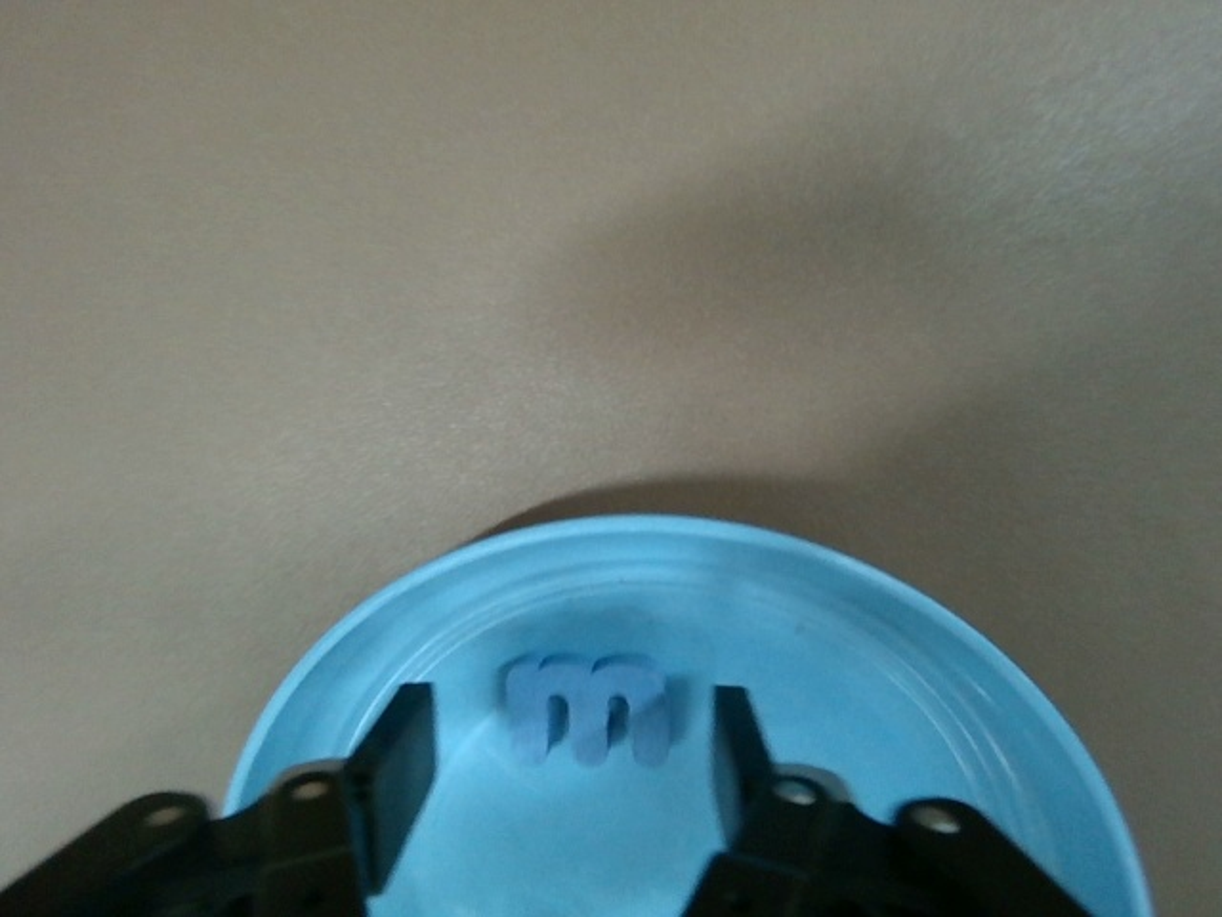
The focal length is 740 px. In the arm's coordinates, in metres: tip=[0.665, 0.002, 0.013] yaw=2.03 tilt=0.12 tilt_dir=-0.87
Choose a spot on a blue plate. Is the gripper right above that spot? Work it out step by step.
Blue plate: at (875, 688)
Where the gripper would land: (575, 734)
Offset right in the picture ≈ 0.067 m
Offset up in the picture ≈ 0.011 m
Picture right, in the arm's axes = (cos(yaw), sin(yaw)) = (cos(2.03), sin(2.03)) = (-0.443, 0.896)
Picture up, in the arm's axes = (-sin(yaw), cos(yaw)) = (-0.896, -0.443)
Move = offset right × picture right + offset up × picture up = 0.067 × (-0.443, 0.896) + 0.011 × (-0.896, -0.443) = (-0.040, 0.055) m
Target = tip + move = (0.665, 0.002) + (-0.040, 0.055) = (0.625, 0.057) m
Distance to move = √((-0.040)² + 0.055²) = 0.068 m
Lined up (within 0.02 m)? 0.068 ≥ 0.02, so no
